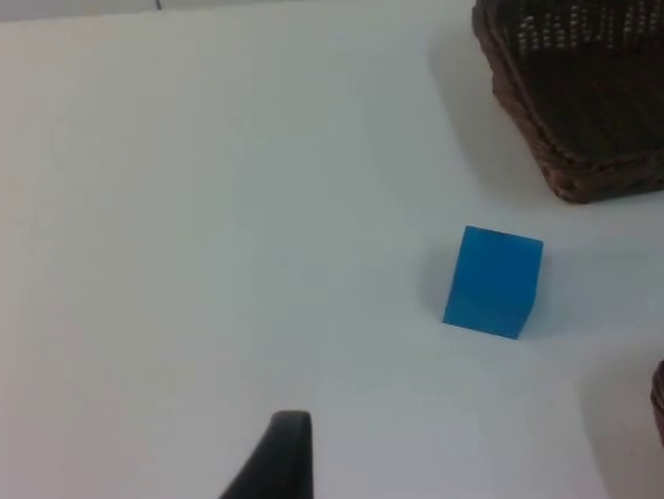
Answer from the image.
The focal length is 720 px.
Input: Could you check which is nearer to the camera, the blue cube at (493,281) or pixel (499,102)?
Output: The blue cube at (493,281)
Input: How far do you reckon the blue cube at (493,281) is from pixel (465,367)? (Unit: m)
Output: About 0.062 metres
Input: What's the camera's distance to pixel (505,347)? (Unit: m)
Output: About 0.471 metres
